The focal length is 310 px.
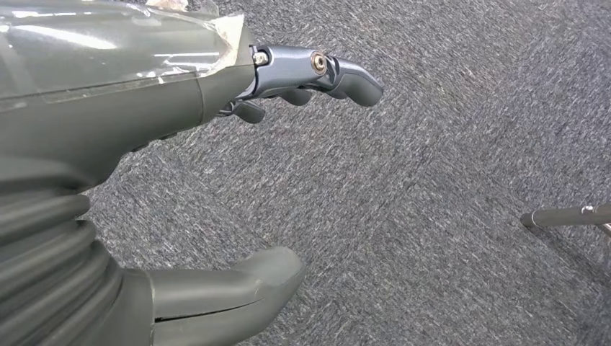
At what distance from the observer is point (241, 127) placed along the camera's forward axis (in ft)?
1.421

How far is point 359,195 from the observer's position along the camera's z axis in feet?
1.443

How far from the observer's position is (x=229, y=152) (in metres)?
0.424

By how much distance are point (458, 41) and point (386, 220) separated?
13.06 inches

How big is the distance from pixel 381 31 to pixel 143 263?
0.487 metres

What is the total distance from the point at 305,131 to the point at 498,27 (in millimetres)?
399

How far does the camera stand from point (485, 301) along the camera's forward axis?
43.7 centimetres

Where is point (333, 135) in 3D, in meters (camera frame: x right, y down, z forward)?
(0.039, -0.058, 0.451)

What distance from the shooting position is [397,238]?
17.19 inches

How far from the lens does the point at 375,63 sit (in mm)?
486

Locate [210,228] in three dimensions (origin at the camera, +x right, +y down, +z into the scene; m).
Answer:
(-0.127, 0.069, 0.404)

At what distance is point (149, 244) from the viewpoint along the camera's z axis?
1.281 ft

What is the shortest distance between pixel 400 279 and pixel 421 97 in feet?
0.909

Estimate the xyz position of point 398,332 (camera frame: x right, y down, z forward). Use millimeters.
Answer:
(121, 209, 411)

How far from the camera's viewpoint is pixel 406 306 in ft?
1.378

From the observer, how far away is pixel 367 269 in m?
0.421

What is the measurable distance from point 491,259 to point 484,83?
0.928ft

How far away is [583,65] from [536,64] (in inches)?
3.90
